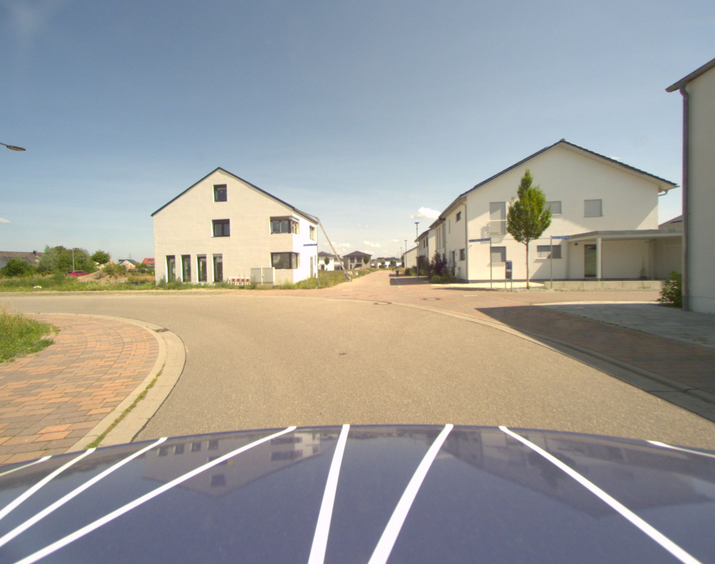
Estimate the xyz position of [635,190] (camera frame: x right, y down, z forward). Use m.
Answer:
(17.63, -5.91, 19.98)

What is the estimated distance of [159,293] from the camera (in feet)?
62.4

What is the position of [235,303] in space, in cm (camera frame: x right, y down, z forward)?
(-587, 101, 1430)

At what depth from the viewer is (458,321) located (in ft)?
29.7

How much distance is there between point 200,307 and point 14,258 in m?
103

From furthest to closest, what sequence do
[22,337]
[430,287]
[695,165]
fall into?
[430,287] → [695,165] → [22,337]

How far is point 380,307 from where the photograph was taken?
40.1 ft

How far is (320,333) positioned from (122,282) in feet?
93.7

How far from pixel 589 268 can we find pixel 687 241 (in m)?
14.3

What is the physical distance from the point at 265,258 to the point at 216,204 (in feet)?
19.5

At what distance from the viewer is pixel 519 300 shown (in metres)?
13.1

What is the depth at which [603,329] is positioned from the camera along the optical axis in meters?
7.18

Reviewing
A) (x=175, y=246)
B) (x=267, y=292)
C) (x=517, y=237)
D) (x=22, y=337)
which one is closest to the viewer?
(x=22, y=337)

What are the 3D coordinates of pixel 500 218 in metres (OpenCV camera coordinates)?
(9.60, -4.33, 20.93)

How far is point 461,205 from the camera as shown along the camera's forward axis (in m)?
21.2

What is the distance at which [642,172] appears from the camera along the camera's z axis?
19.4 m

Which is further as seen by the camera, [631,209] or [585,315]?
[631,209]

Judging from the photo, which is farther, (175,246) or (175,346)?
(175,246)

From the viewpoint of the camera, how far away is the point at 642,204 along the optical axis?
20.0m

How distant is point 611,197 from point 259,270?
2319 cm

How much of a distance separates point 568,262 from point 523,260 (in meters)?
2.78

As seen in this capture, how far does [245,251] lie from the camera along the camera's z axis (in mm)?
23830

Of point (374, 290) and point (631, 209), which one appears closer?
point (374, 290)
